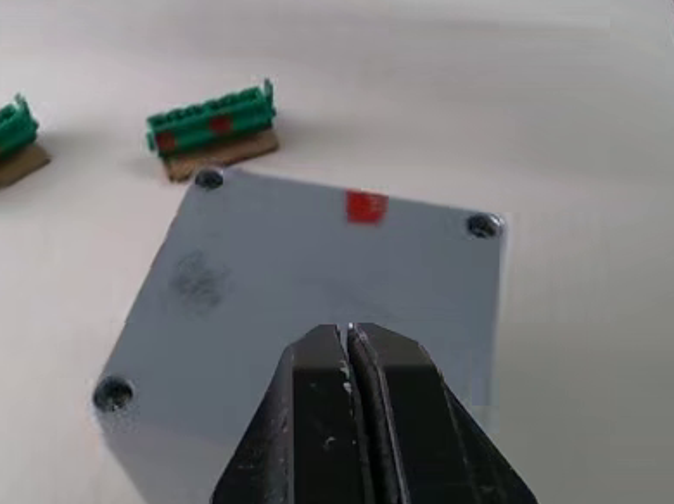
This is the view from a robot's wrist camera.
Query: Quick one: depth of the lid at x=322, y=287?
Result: approx. 15.1 centimeters
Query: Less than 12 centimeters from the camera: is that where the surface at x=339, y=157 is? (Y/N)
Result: N
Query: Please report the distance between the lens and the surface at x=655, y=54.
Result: approx. 30.5 centimeters
